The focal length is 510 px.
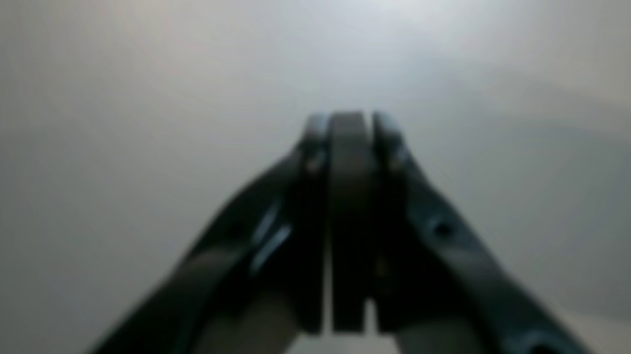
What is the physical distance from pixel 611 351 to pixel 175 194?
0.608ft

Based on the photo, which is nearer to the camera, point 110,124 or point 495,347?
point 495,347

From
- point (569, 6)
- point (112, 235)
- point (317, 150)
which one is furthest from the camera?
point (569, 6)

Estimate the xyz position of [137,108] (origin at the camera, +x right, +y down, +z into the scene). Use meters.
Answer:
(-0.068, -0.026, 0.203)

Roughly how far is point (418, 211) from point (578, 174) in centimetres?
16.9

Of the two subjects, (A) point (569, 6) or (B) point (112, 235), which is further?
(A) point (569, 6)

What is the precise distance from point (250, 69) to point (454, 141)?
0.300ft

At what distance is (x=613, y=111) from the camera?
0.767 feet

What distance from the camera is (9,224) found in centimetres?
18.3

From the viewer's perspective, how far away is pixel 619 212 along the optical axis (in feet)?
0.712

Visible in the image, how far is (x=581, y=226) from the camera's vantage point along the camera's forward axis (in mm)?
212

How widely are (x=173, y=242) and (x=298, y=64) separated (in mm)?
90

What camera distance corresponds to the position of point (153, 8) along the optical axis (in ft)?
0.715

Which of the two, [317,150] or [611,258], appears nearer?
[317,150]

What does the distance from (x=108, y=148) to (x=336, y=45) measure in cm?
10.2

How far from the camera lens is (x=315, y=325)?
0.344 feet

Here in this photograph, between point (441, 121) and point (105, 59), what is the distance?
140 millimetres

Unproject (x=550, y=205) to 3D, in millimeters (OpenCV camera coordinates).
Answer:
(102, 12, 214)

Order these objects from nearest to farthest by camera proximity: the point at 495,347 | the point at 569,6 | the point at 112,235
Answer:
the point at 495,347, the point at 112,235, the point at 569,6

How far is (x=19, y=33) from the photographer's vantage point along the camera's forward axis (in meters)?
0.207

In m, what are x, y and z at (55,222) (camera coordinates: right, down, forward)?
(-0.091, 0.016, 0.185)

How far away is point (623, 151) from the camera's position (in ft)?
0.746

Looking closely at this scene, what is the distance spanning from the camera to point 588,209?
0.707ft
